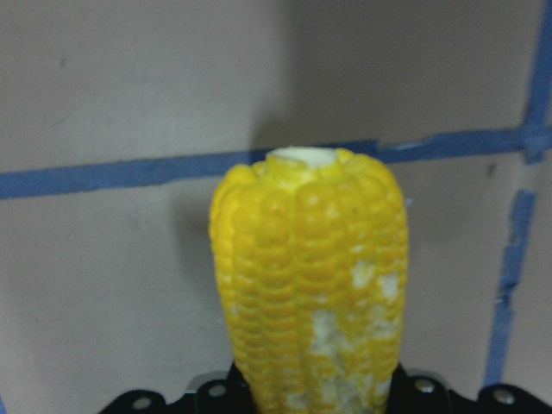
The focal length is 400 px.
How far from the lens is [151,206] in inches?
6.83

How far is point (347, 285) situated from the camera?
91mm

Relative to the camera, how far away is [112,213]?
174mm

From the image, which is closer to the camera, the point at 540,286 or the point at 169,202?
the point at 169,202

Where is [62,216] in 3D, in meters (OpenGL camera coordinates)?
(-0.093, -0.003, -0.173)

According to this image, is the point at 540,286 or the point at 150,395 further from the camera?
the point at 540,286

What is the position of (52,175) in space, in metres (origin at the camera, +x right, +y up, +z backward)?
(-0.095, 0.014, -0.168)

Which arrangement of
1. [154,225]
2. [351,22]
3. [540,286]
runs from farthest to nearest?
1. [540,286]
2. [154,225]
3. [351,22]

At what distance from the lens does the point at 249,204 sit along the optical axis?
0.093 m

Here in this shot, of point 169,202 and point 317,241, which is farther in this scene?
point 169,202

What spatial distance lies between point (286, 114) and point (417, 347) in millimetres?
133

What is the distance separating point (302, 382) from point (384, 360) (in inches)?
0.85

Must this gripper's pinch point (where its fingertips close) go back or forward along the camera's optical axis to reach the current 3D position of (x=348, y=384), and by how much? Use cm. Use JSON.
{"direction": "back", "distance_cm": 6.0}

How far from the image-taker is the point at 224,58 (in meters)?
0.158

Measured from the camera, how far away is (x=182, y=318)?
0.191 m

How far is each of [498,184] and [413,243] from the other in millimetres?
45

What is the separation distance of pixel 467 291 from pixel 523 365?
0.059 m

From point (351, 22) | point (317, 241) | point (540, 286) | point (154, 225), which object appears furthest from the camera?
point (540, 286)

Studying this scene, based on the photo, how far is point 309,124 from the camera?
0.542 feet

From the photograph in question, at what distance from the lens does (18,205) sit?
17.1cm

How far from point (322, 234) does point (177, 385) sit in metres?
0.154

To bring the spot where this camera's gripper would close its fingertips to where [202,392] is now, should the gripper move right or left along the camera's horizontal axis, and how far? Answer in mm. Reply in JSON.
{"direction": "left", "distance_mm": 33}

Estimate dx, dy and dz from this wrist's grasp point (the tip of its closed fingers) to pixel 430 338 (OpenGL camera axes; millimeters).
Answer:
(64, -8, -41)

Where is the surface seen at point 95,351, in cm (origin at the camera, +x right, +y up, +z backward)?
(-8.9, -6.9, -19.4)

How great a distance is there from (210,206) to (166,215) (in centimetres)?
1.9

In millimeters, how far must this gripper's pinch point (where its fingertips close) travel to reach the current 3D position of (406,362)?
72

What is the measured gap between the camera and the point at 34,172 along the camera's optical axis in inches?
6.59
